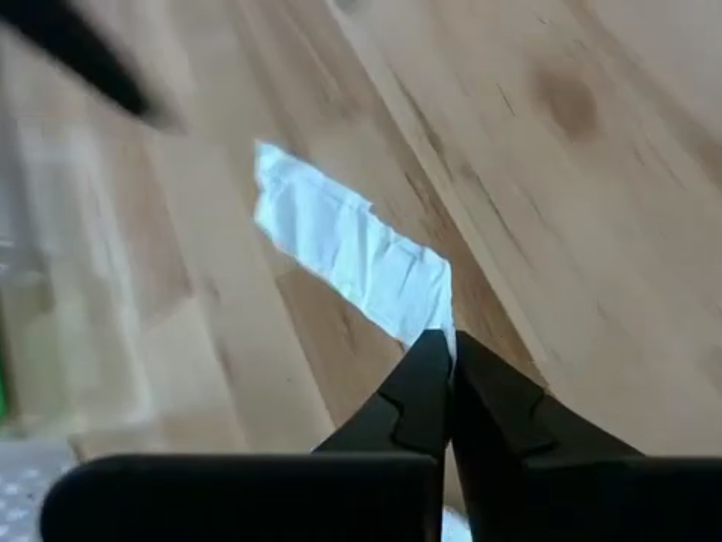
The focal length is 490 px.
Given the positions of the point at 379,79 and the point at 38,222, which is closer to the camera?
the point at 379,79

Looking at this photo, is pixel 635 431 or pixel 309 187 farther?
pixel 309 187

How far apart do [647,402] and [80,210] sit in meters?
0.32

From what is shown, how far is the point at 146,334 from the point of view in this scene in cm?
26.7

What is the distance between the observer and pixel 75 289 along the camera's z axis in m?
0.30

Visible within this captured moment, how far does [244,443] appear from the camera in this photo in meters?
0.23

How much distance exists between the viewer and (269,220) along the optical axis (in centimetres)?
24.2

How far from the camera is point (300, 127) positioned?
0.825 ft

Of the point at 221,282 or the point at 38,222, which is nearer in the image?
the point at 221,282

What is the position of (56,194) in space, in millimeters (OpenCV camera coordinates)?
(-190, -48, 324)

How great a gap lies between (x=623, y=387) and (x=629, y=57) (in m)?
0.13

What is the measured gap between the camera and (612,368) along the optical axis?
0.546ft

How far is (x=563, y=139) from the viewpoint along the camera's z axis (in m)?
0.19

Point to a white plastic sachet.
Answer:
(349, 244)

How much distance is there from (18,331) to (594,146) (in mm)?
334

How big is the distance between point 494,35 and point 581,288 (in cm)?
12.1

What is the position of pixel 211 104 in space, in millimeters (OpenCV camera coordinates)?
(-83, -93, 282)

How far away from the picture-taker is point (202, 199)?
270mm
